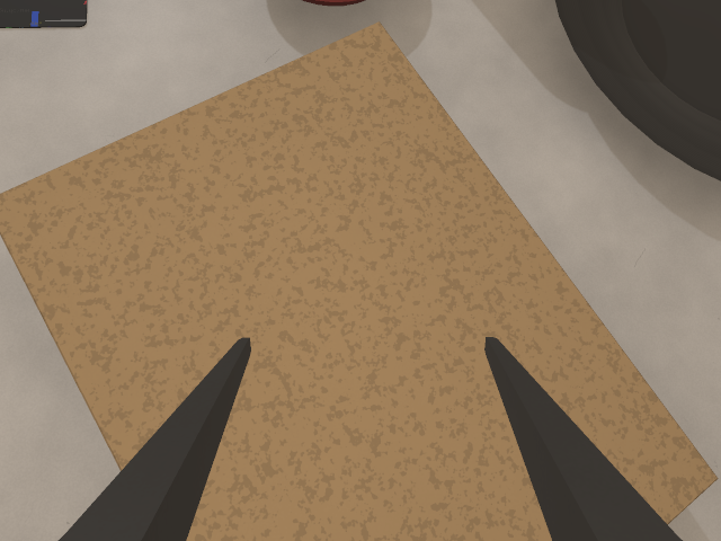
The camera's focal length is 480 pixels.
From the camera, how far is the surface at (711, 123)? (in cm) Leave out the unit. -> 25.3
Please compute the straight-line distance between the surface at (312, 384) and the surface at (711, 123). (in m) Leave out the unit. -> 0.248
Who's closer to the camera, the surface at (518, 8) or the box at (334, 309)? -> box at (334, 309)
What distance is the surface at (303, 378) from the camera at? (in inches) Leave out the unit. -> 6.7
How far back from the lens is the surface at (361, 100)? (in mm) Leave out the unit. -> 204
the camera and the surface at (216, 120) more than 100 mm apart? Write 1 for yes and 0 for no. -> 1
